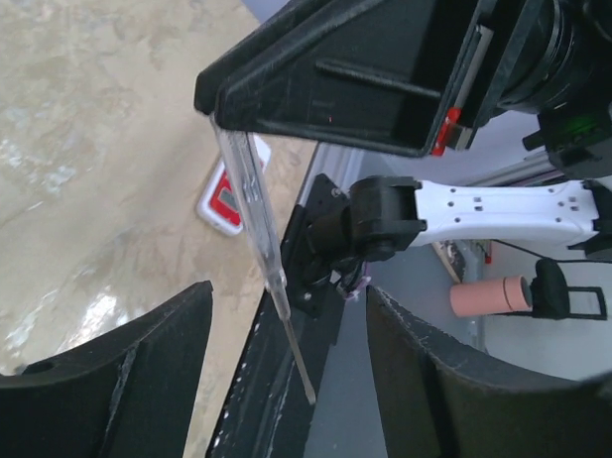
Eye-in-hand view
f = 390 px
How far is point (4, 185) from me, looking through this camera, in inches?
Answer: 11.1 in
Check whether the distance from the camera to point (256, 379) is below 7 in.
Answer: no
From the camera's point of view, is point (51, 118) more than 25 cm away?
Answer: yes
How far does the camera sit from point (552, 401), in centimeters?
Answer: 4.2 cm
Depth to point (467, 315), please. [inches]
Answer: 30.5 in
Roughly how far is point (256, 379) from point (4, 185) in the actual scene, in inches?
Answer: 10.9 in
